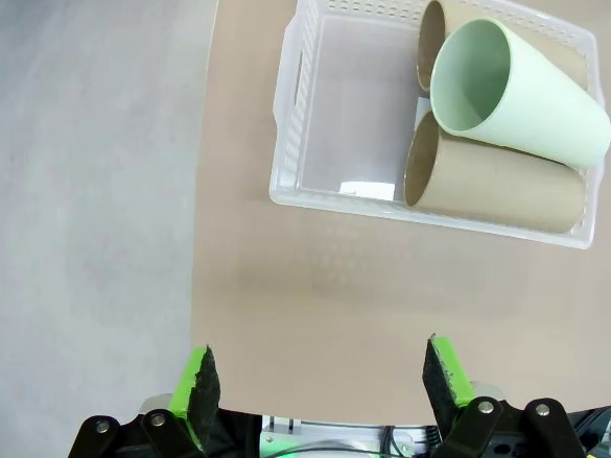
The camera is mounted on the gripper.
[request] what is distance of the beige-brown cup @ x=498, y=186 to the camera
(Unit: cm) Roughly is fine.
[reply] 26cm
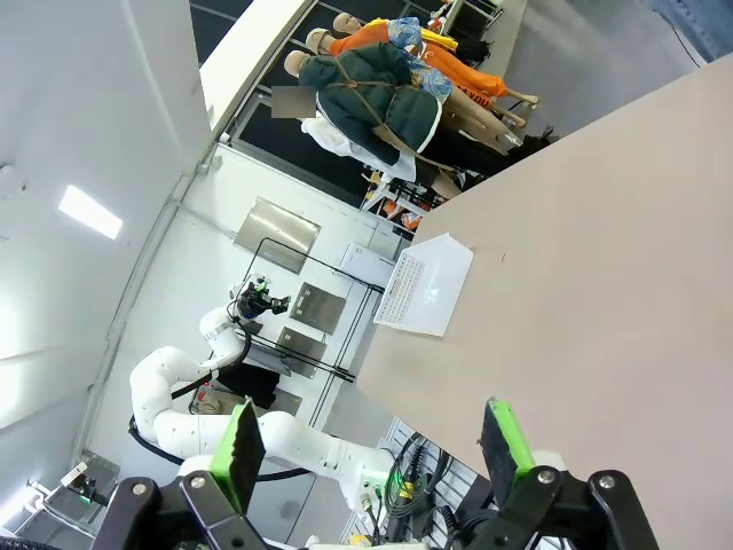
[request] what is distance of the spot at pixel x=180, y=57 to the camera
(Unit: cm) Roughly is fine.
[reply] 237cm
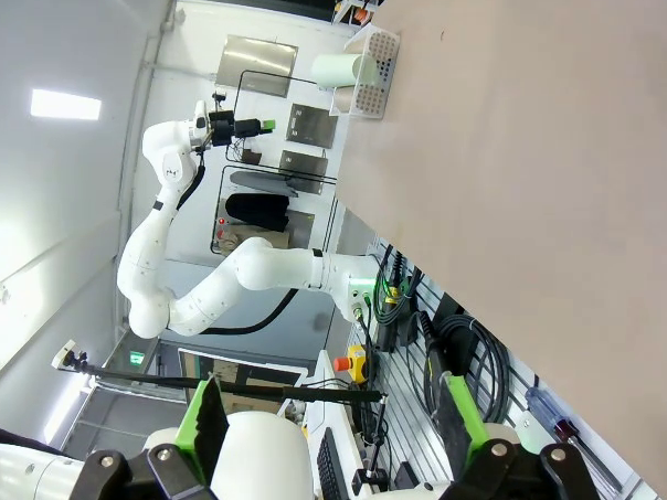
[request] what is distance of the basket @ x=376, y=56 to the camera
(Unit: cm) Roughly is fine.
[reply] 78cm
